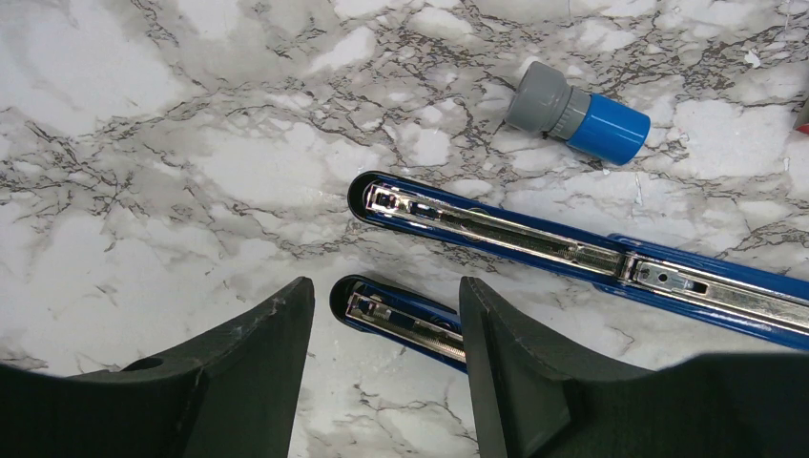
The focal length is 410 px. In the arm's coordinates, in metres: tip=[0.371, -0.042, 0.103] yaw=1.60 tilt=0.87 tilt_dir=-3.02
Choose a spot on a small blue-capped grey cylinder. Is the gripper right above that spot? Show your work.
Small blue-capped grey cylinder: at (602, 128)
Spot straight below the gripper: (410, 266)
Gap right in the picture ~ 0.095 m
Gap up in the picture ~ 0.069 m
Picture right, in the arm's axes = (cos(yaw), sin(yaw)) = (cos(1.60), sin(1.60)) = (-0.029, 1.000)
Picture up, in the arm's axes = (-sin(yaw), cos(yaw)) = (-1.000, -0.029)
Move = gap right * picture right + gap up * picture up = 0.095 * (-0.029, 1.000) + 0.069 * (-1.000, -0.029) = (-0.072, 0.093) m
New position = tip + move = (0.371, -0.042) + (-0.072, 0.093) = (0.299, 0.051) m
Length of the move = sqrt((-0.072)**2 + 0.093**2) = 0.118 m
Lined up (within 0.02 m)? 0.118 >= 0.02, so no
